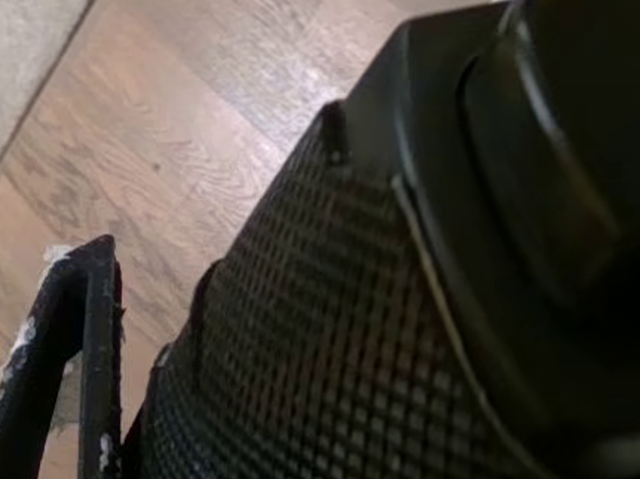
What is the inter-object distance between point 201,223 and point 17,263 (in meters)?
0.43

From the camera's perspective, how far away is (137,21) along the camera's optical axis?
65.81 inches

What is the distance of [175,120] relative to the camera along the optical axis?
1.59 meters

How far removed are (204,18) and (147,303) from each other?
0.47 meters

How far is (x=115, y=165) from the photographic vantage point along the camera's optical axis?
1642 millimetres

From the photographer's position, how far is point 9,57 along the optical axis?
1.82 m

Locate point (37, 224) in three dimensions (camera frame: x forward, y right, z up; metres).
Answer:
(1.713, -0.517, 0.030)

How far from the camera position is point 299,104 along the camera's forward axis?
1.47 metres

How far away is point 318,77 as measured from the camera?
145.9cm

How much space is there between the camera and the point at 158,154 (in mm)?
1594

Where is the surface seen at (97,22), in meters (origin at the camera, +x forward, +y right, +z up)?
(1.723, -0.404, 0.391)

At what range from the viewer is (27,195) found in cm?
174.1

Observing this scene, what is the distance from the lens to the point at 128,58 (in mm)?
1669

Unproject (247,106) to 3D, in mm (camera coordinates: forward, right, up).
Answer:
(1519, -119, 206)
